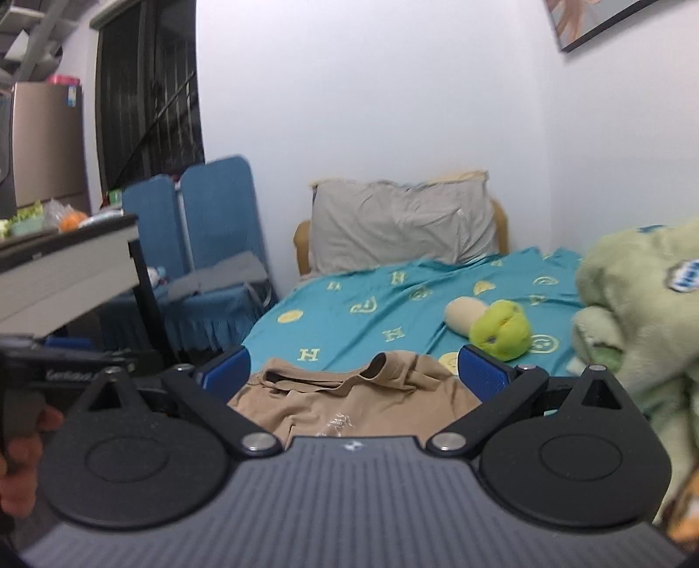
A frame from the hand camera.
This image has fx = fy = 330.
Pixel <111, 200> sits 1.46 m from the camera.
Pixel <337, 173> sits 1.32 m from the camera.
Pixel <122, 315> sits 1.11 m from the camera.
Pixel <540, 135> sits 1.15 m from the camera.
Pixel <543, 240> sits 1.27 m from the camera.
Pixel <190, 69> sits 1.33 m from the camera.
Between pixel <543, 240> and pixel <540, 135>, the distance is 0.46 m.
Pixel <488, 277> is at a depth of 0.94 m.
